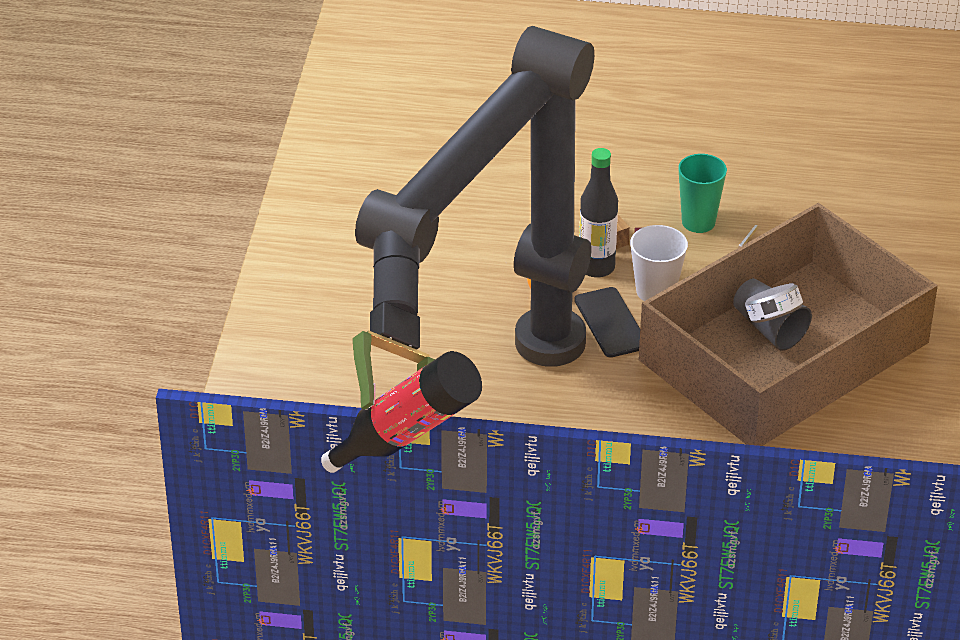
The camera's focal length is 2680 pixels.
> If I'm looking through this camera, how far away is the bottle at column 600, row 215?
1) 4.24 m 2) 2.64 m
1) 4.24 m
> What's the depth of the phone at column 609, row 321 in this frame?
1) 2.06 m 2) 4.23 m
2) 4.23 m
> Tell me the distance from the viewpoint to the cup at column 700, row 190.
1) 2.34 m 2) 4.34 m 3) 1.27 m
2) 4.34 m
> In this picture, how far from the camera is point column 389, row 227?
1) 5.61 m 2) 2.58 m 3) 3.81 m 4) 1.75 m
3) 3.81 m
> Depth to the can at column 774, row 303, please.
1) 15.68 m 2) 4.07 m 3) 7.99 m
2) 4.07 m
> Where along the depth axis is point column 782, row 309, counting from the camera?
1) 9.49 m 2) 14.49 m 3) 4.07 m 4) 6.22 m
3) 4.07 m
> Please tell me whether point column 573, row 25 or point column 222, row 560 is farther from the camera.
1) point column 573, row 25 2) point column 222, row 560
1) point column 573, row 25
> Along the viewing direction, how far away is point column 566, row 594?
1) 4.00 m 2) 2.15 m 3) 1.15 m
1) 4.00 m
